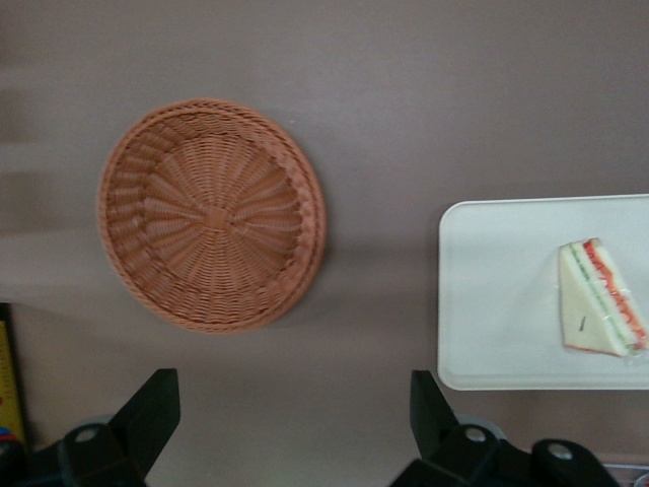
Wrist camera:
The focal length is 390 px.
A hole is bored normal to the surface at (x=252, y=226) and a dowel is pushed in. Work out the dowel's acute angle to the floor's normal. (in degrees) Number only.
1
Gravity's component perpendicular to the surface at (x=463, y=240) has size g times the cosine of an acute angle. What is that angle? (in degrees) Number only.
1
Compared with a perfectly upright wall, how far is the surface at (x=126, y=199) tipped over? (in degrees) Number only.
35
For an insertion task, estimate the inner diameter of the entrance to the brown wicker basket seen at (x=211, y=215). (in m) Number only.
0.274
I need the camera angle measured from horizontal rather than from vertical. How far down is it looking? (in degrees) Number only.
78
